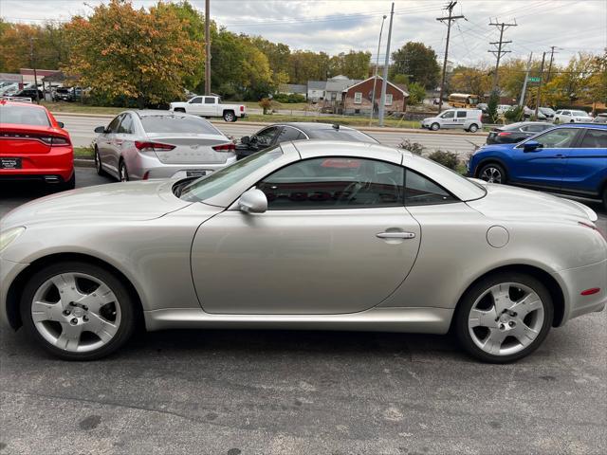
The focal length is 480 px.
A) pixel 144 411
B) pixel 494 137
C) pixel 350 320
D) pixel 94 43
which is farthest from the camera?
pixel 94 43

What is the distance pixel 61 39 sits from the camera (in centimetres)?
6769

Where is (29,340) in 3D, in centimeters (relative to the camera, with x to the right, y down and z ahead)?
(-192, 79, 339)

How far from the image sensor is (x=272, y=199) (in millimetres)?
3184

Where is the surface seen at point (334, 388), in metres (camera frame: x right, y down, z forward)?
(0.19, 1.00, 3.02)

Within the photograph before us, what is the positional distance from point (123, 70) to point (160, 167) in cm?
3256

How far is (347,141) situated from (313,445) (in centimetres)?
220

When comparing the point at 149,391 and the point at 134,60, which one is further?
the point at 134,60

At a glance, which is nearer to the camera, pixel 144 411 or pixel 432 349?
pixel 144 411

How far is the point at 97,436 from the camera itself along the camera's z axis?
8.14ft

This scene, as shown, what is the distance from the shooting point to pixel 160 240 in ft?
9.87

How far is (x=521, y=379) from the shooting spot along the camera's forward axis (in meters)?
3.23

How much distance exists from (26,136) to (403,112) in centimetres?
6540

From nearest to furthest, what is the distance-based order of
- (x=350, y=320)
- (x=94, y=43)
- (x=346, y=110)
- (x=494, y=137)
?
(x=350, y=320) < (x=494, y=137) < (x=94, y=43) < (x=346, y=110)

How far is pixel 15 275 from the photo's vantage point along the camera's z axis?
9.73ft

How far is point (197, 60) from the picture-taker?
126 ft

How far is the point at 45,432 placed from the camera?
2490 mm

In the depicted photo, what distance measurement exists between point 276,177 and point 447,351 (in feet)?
5.82

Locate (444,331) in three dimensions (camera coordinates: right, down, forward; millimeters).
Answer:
(962, 709, 3307)

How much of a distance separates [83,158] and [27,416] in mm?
9366

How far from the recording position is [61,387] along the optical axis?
2.89m

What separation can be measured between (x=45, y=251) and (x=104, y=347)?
0.72 meters

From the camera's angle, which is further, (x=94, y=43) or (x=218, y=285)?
(x=94, y=43)
